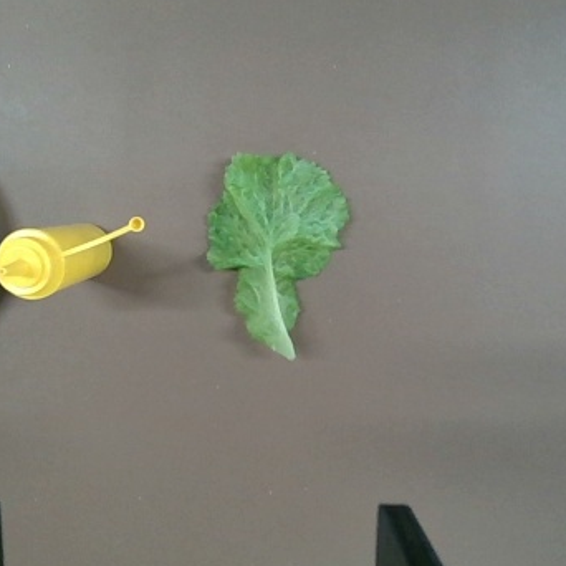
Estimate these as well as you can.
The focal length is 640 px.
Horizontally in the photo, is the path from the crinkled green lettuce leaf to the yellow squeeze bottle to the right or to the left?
Left

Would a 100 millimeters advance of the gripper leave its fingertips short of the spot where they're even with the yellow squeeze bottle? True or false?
True

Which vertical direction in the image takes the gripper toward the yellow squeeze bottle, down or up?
Up

